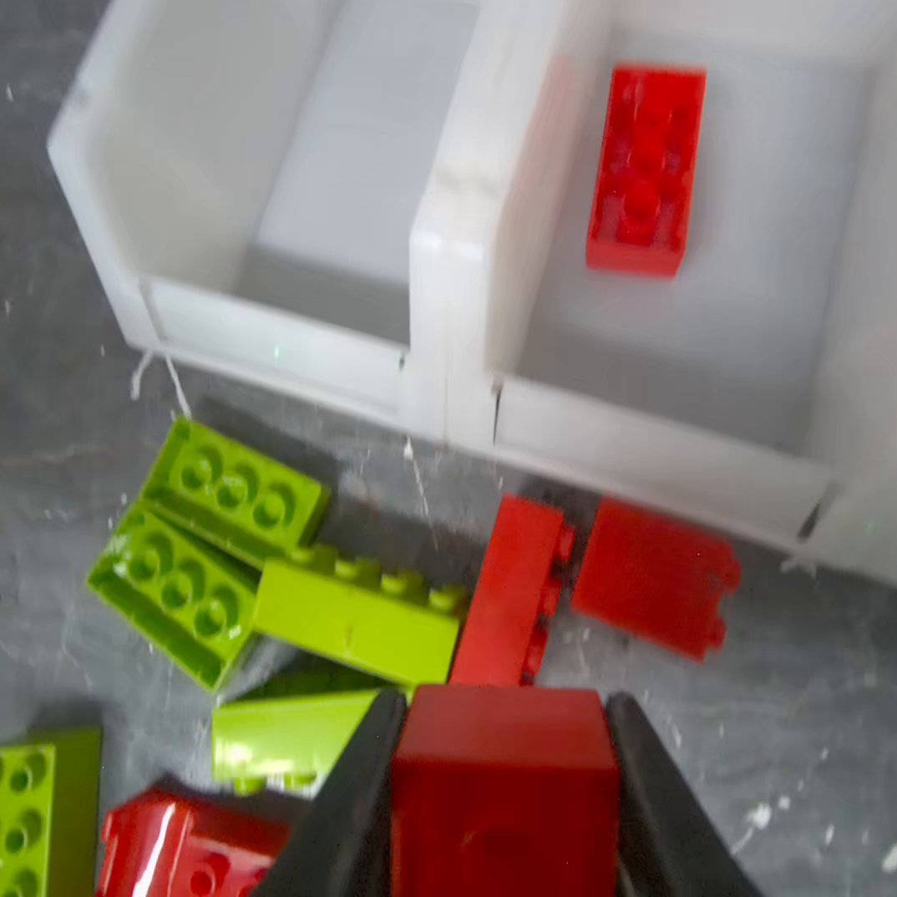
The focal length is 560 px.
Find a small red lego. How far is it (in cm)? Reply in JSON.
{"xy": [182, 846], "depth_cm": 18.0}
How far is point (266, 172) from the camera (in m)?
0.225
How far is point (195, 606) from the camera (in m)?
0.196
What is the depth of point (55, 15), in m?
0.275
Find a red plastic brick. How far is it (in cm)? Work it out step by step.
Location: (655, 98)
Edge pixels: (633, 273), (658, 68)
Size in pixels = sqrt((658 - 633)^2 + (273 - 68)^2) = 207 px
Actual size ≈ 6.6 cm
Distance = focal length * actual size / size in pixels = 560 * 6.6 / 207 = 17.9 cm
